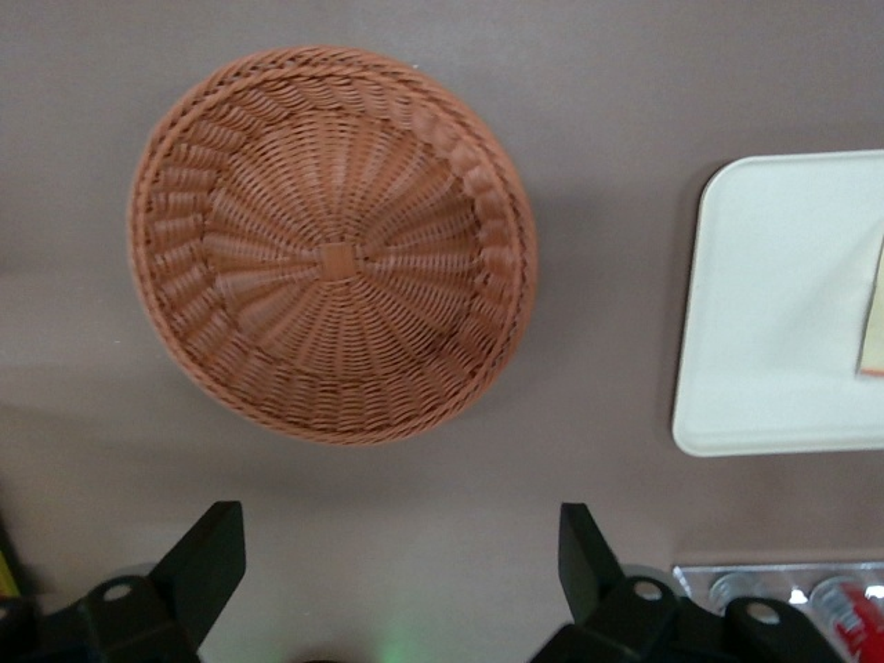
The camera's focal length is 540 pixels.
Q1. Sideways, where's the tray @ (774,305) compared to the fingertips (cm)?
A1. right 29.1

Q2. Camera frame question: should the TCP go up or down to point at the tray?
A2. up

Q3. Tell me the horizontal and vertical moves to align the end effector with the basket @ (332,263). I need it in cm.
A3. left 7.6; up 6.8

Q4. how far in front of the tool tip is the tray, along the approach
I need it in cm.
A4. 29.4

